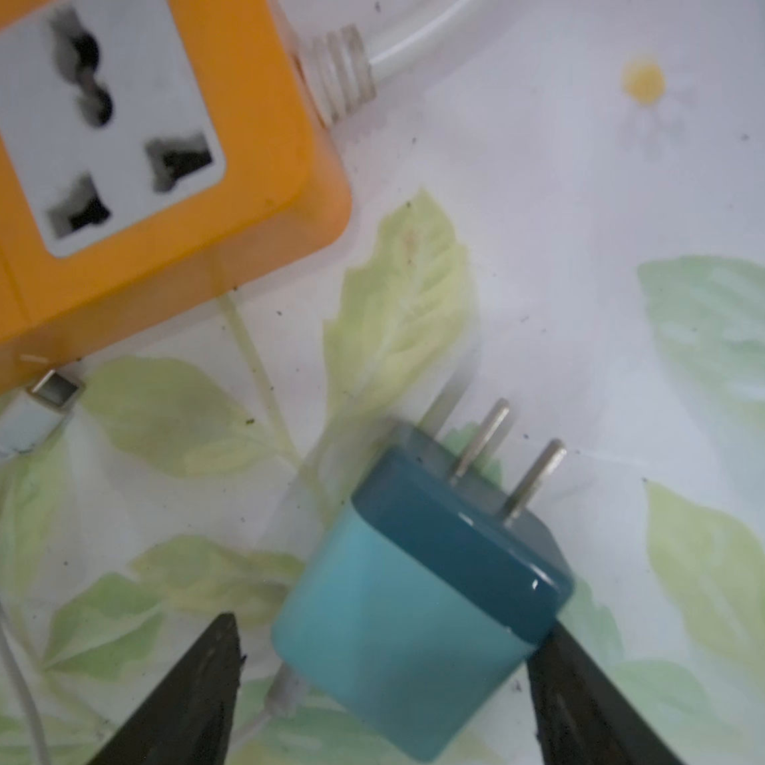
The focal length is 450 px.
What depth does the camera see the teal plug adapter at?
3.2 inches
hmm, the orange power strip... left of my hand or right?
left
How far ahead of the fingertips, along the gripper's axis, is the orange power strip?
0.7 inches
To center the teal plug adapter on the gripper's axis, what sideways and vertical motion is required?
0.3 inches right and 0.8 inches up
